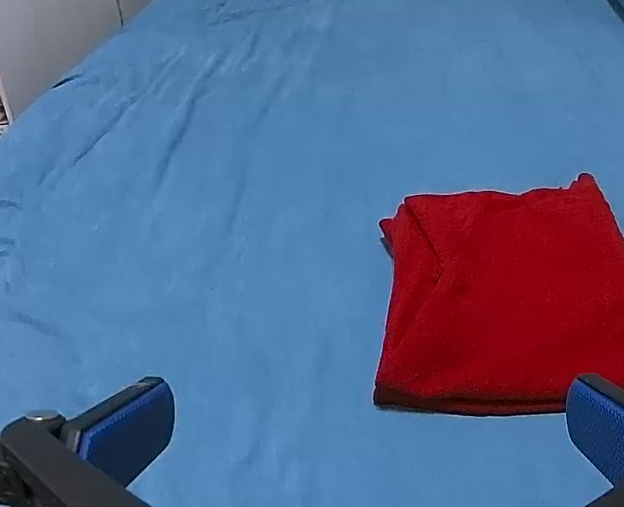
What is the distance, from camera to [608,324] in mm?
390

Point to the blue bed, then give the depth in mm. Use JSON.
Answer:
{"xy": [213, 168], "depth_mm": 721}

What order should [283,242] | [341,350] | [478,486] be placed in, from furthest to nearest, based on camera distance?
[283,242]
[341,350]
[478,486]

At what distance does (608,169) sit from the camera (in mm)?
649

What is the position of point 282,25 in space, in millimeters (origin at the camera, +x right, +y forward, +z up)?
(-65, 1172, 459)

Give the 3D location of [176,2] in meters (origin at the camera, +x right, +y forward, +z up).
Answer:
(-0.340, 1.370, 0.605)

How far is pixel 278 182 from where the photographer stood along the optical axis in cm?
68.1

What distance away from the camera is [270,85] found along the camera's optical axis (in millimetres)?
915

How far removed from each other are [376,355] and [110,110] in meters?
0.649

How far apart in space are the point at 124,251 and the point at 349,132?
328mm

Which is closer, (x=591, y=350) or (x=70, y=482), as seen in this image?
(x=70, y=482)

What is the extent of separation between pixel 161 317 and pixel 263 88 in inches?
19.72

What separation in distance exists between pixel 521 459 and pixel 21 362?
1.346 feet

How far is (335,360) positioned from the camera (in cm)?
45.9

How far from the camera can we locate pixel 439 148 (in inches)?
28.11

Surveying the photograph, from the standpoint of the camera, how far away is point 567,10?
3.790ft

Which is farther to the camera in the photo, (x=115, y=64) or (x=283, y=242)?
(x=115, y=64)

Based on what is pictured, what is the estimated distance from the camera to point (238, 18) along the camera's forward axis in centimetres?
124.1
